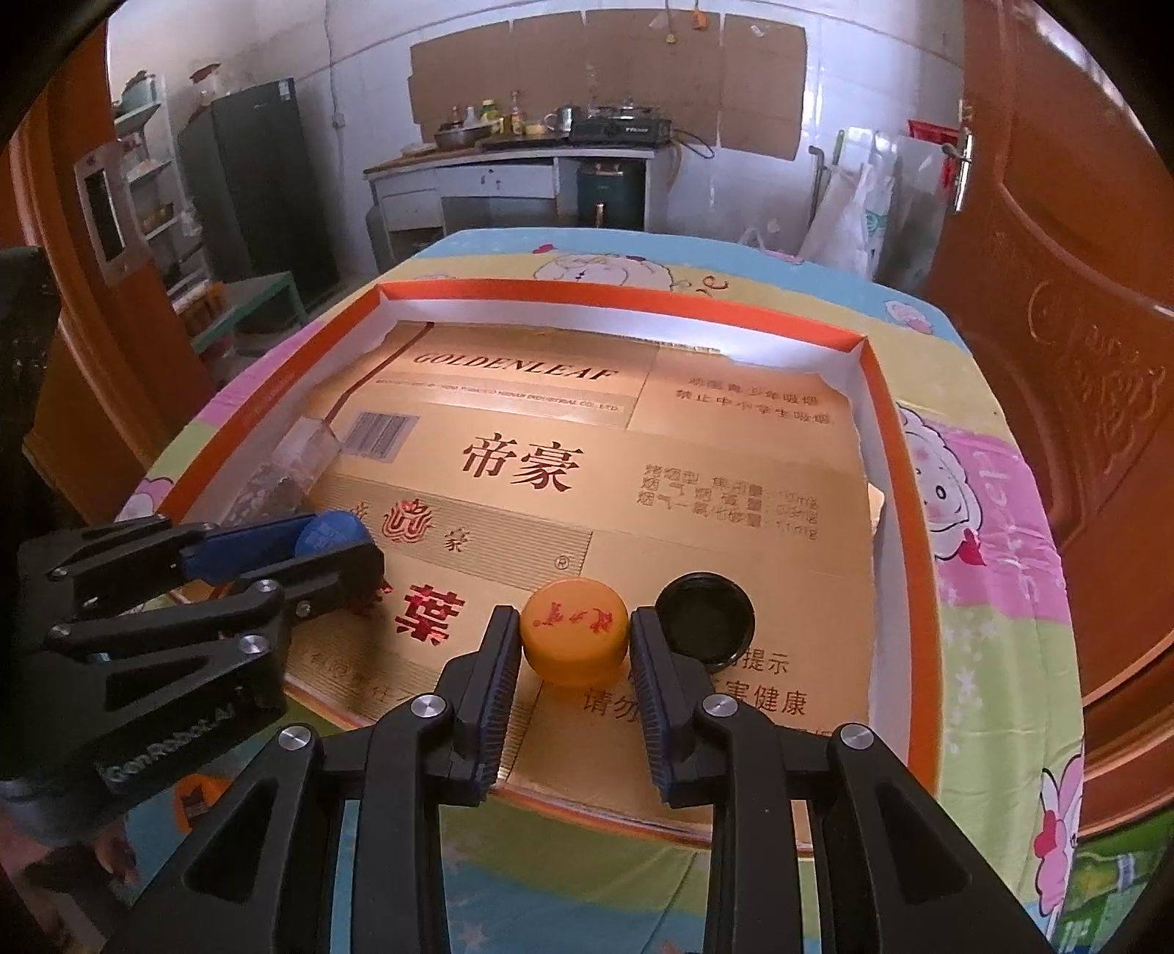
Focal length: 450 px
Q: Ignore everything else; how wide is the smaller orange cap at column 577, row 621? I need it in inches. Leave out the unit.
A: 1
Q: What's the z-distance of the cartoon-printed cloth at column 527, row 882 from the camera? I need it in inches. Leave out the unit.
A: 4
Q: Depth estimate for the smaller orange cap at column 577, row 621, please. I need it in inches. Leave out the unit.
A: 4
